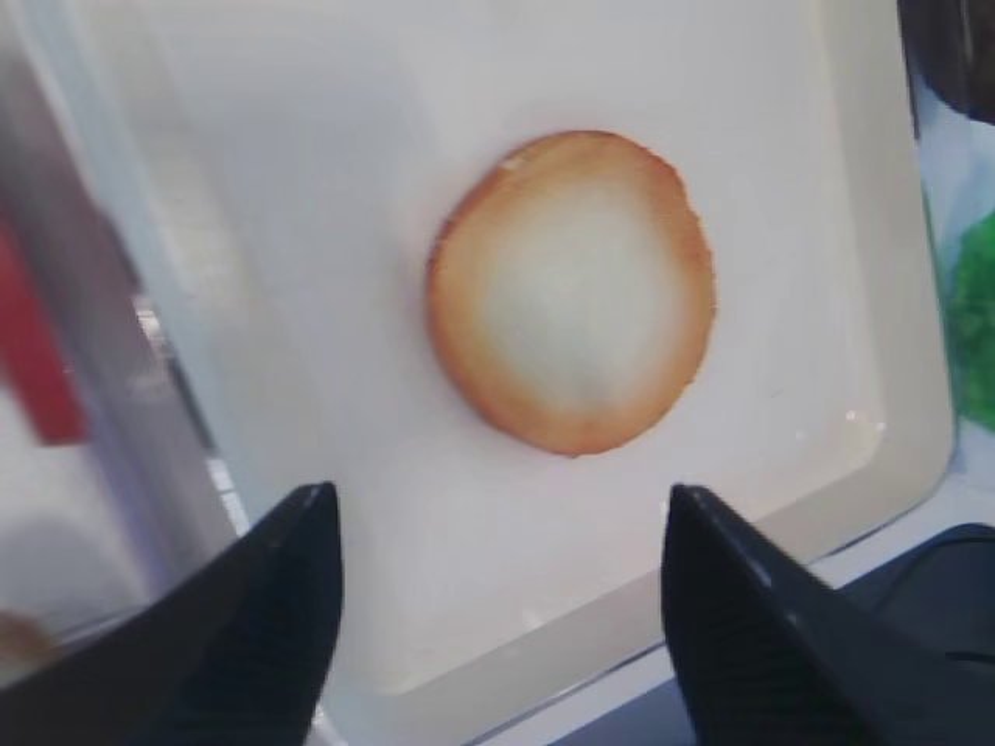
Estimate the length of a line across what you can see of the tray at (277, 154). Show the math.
Actual span ≈ 24.1 cm
Edges: (196, 394), (903, 74)
Span in pixels = √((903 - 196)² + (394 - 74)²) = 776 px
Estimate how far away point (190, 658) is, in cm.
7.1
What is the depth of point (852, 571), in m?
0.31
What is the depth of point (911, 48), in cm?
26.5
